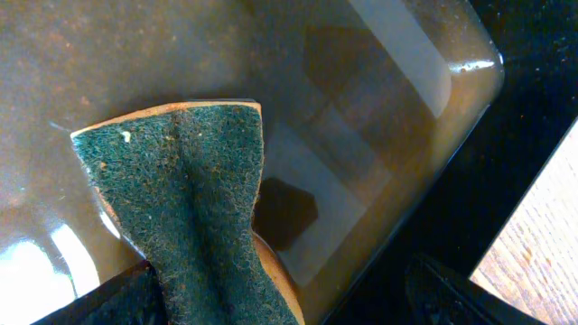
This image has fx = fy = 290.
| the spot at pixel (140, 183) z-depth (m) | 0.075 |
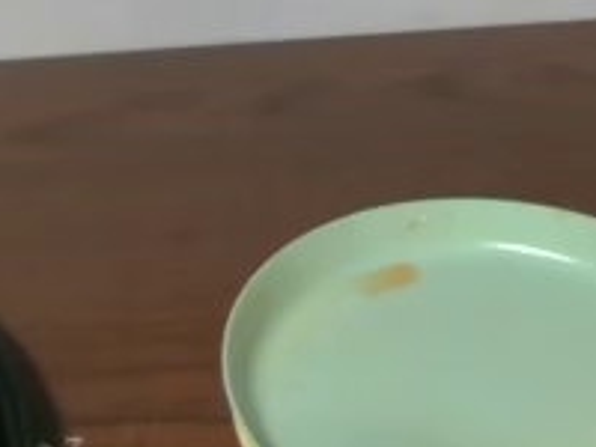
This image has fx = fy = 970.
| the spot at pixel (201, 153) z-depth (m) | 0.503 |
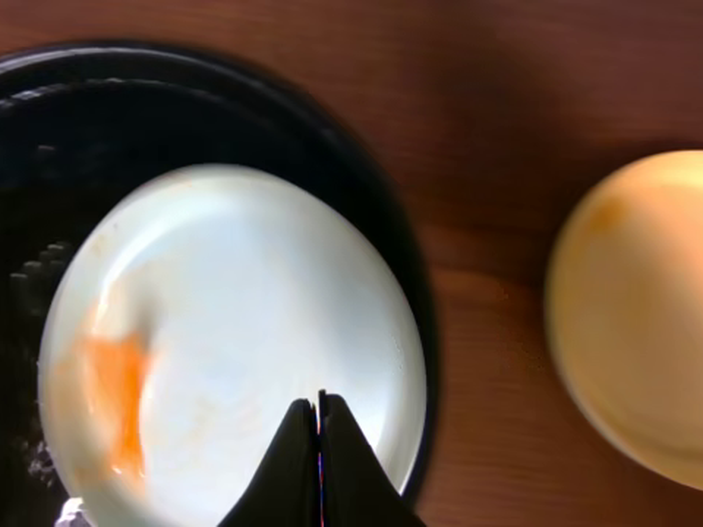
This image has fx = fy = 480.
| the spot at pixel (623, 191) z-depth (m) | 0.297 |
